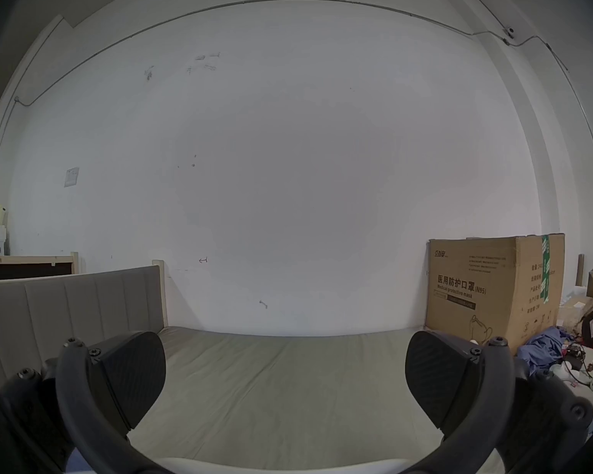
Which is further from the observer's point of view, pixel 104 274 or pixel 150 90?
pixel 150 90

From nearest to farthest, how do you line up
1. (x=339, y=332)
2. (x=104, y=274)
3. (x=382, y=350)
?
(x=104, y=274)
(x=382, y=350)
(x=339, y=332)

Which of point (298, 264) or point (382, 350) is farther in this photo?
point (298, 264)

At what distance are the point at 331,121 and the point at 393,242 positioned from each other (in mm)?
763

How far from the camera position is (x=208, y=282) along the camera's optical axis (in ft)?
3.635

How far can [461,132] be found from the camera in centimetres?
111.8

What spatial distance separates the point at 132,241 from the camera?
43.98 inches

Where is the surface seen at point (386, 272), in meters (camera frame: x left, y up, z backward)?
(-0.483, -0.194, -1.103)

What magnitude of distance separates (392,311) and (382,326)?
0.098 metres

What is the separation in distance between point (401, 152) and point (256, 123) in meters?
0.861

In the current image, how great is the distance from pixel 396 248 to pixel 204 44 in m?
2.018

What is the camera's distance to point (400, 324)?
43.04 inches

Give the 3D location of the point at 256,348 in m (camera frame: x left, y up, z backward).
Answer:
(0.180, -0.516, -0.915)

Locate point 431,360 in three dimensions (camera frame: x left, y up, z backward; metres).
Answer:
(-0.053, -0.049, -0.066)

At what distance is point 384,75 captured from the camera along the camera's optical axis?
1.136 m

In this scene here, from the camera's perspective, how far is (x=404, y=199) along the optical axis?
1113 millimetres

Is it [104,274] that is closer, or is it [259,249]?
[104,274]

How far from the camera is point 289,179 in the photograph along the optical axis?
1121 mm

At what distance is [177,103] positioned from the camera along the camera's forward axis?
3.747 feet

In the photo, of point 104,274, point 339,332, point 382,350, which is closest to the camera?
point 104,274

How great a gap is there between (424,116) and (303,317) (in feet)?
4.735

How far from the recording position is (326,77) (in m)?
1.139

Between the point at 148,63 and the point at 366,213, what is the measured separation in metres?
2.120
